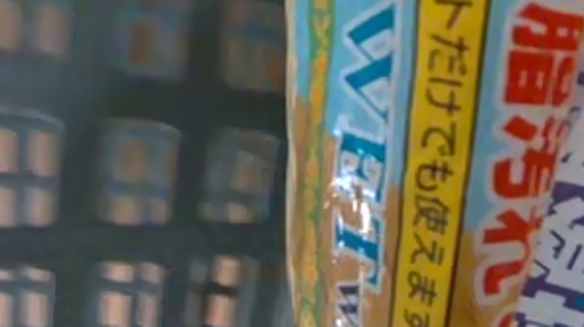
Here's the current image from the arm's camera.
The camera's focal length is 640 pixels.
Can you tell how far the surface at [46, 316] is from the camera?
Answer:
0.156 m
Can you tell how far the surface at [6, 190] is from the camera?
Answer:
0.145 m
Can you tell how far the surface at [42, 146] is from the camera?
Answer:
0.146 m
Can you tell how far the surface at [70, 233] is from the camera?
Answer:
0.152 m
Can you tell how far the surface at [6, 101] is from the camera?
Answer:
0.141 m
